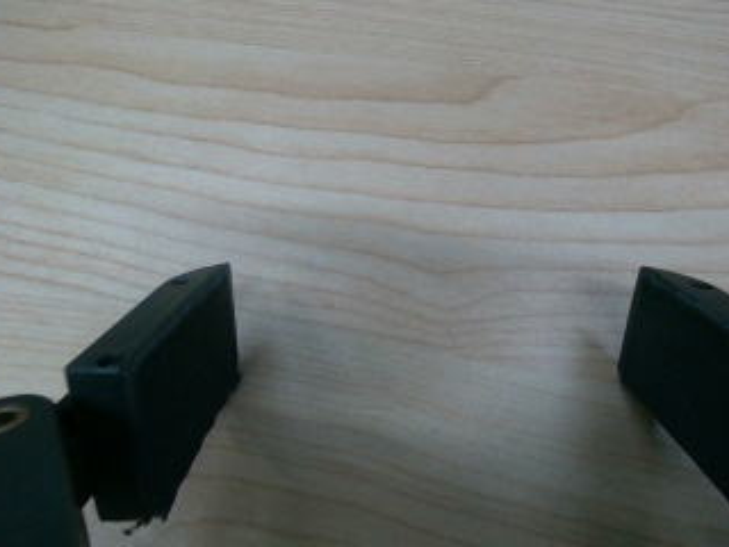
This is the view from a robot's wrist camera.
1. Can you see whether pixel [162, 131] or pixel [217, 477] is farther from the camera?
pixel [162, 131]
2. Distance of pixel [117, 85] from the lens (inches)?
5.7
3. Which is at less depth: pixel [534, 229] or pixel [112, 67]?
pixel [534, 229]
4. Need depth of pixel [258, 37] from the camera. Report lengths in inches.
6.0
5. How far do you reckon pixel [534, 229] is from pixel [162, 131] (inches)?
4.0
6. Distance of pixel [561, 172] from the lens (inches)?
4.9
7. How far off is pixel [112, 67] from pixel [258, 37] (inches)?
1.7
8. Tell me how far it is between pixel [117, 85] and pixel [217, 477]. Report lengths in inches.
4.5
